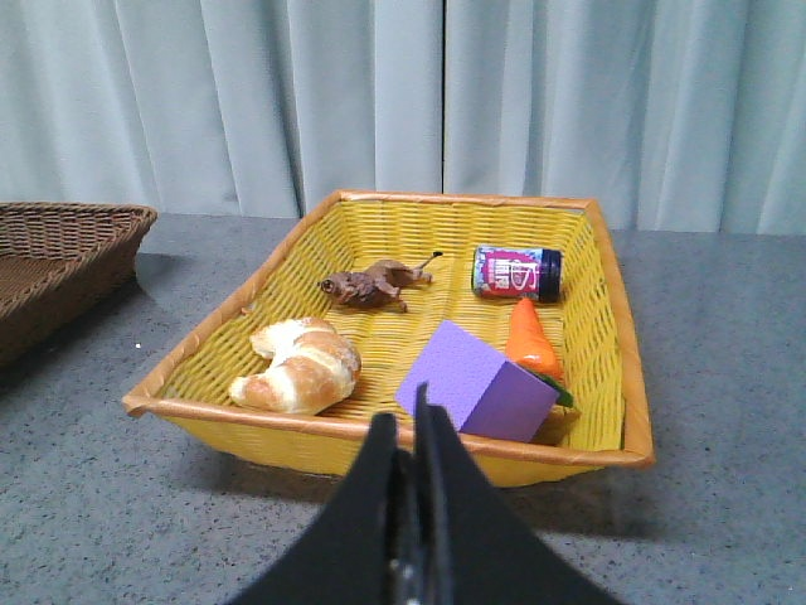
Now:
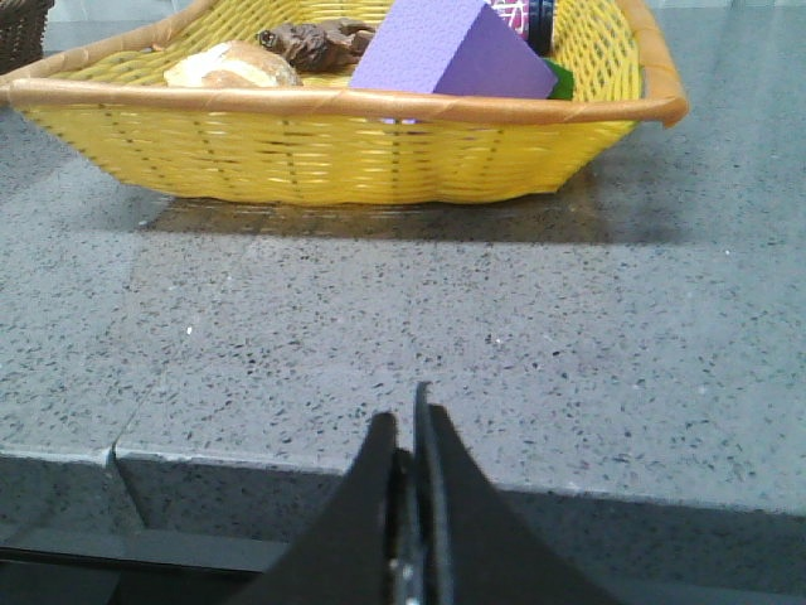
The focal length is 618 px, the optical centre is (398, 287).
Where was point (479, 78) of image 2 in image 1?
[500, 406]
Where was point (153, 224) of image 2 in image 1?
[240, 486]
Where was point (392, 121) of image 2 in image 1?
hidden
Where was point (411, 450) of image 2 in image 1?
on the gripper
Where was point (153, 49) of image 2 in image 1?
[241, 313]
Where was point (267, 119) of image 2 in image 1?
[342, 438]
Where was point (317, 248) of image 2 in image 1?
hidden
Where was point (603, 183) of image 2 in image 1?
hidden
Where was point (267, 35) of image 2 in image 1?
[328, 284]
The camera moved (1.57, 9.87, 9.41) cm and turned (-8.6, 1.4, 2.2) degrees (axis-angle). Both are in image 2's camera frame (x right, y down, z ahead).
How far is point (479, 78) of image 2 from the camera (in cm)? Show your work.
Match in image 1: (500, 406)
Lens distortion: small
Without the rotation = (500, 406) rotated by (8.6, -1.4, -2.2) degrees = (486, 308)
Disparity in y = 308 - 78 = 230 px
Pixels from centre = 308 - 287 = 21 px
Depth = (focal length × move down - pixels from centre × move ahead) / disparity = (618 × 9.87 - 21 × 9.41) / 230 = (6099.66 - 197.61) / 230 = 5902.05 / 230 = 25.7 cm
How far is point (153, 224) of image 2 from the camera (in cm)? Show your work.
Match in image 1: (240, 486)
Lens distortion: small
Without the rotation = (240, 486) rotated by (8.6, -1.4, -2.2) degrees = (236, 394)
Disparity in y = 394 - 224 = 170 px
Pixels from centre = 394 - 287 = 107 px
Depth = (focal length × move down - pixels from centre × move ahead) / disparity = (618 × 9.87 - 107 × 9.41) / 170 = (6099.66 - 1006.87) / 170 = 5092.79 / 170 = 30.0 cm
